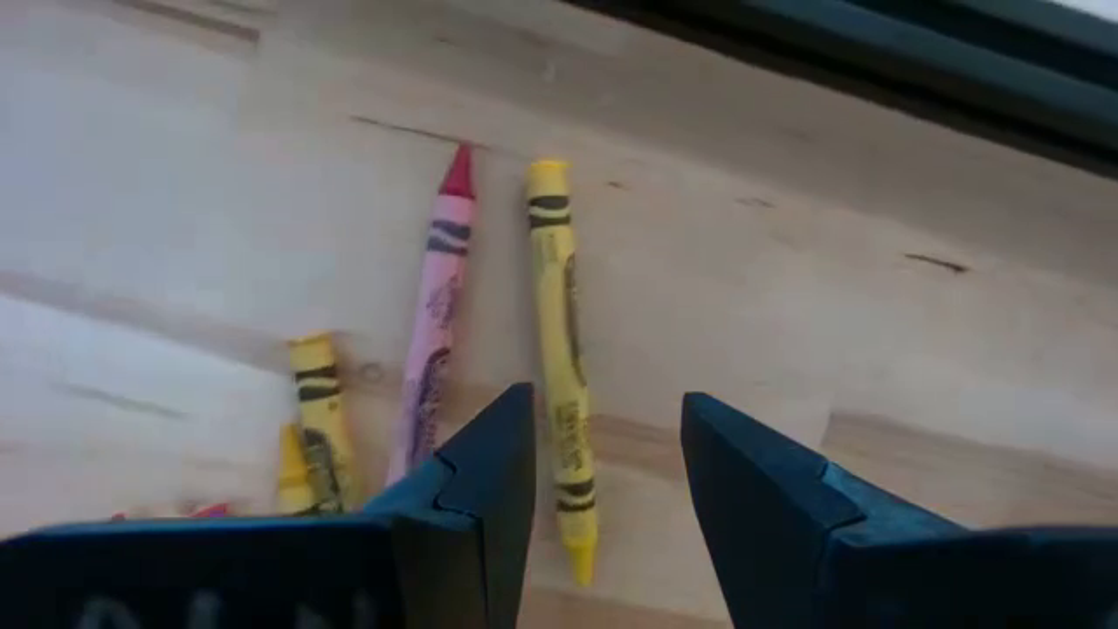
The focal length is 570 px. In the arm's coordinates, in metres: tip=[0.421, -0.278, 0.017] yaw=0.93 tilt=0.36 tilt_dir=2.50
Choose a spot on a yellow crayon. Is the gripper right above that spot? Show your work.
Yellow crayon: pixel (559, 350)
Where the gripper would land: (615, 395)
Error right in the image: about -0.012 m
Error up in the image: about 0.011 m
Image right, in the arm's axes = (cos(yaw), sin(yaw)) = (cos(0.93), sin(0.93)) = (0.598, 0.802)
Image up, in the arm's axes = (-sin(yaw), cos(yaw)) = (-0.802, 0.598)
Move = error right * image right + error up * image up = -0.012 * (0.598, 0.802) + 0.011 * (-0.802, 0.598) = (-0.016, -0.003) m
Goal = tip + move = (0.421, -0.278) + (-0.016, -0.003) = (0.405, -0.281) m
Distance to move = sqrt((-0.016)^2 + (-0.003)^2) = 0.016 m
Lined up (within 0.02 m)? 0.016 < 0.02, so yes
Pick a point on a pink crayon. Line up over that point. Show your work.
Pink crayon: pixel (437, 299)
Where the gripper would land: (615, 395)
Error right in the image: about -0.038 m
Error up in the image: about 0.021 m
Image right, in the arm's axes = (cos(yaw), sin(yaw)) = (cos(0.93), sin(0.93)) = (0.598, 0.802)
Image up, in the arm's axes = (-sin(yaw), cos(yaw)) = (-0.802, 0.598)
Move = error right * image right + error up * image up = -0.038 * (0.598, 0.802) + 0.021 * (-0.802, 0.598) = (-0.040, -0.018) m
Goal = tip + move = (0.421, -0.278) + (-0.040, -0.018) = (0.381, -0.296) m
Distance to move = sqrt((-0.040)^2 + (-0.018)^2) = 0.044 m
Lined up to begin with (within 0.02 m)? 0.044 >= 0.02, so no
